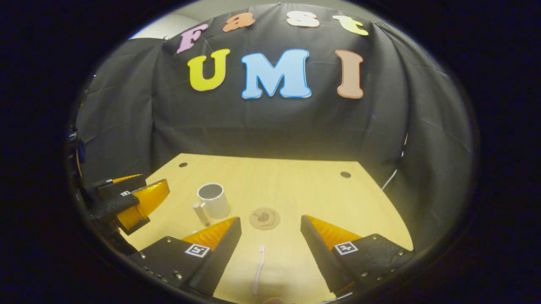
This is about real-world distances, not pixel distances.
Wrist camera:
**Say how far pixel (353, 186) is from pixel (232, 77). Roughly is fine.**
832 mm.

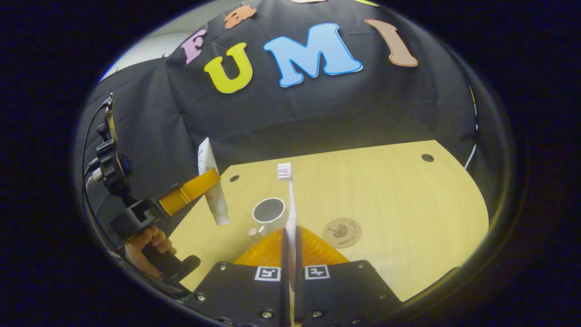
**Say how far pixel (322, 142) is from pixel (314, 66). Roughly is fine.**
381 mm.

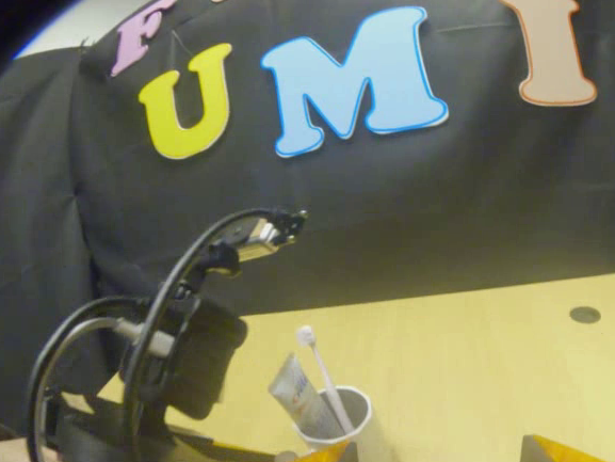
**Say how far pixel (408, 388) is from pixel (391, 144). Roughly is fine.**
452 mm.

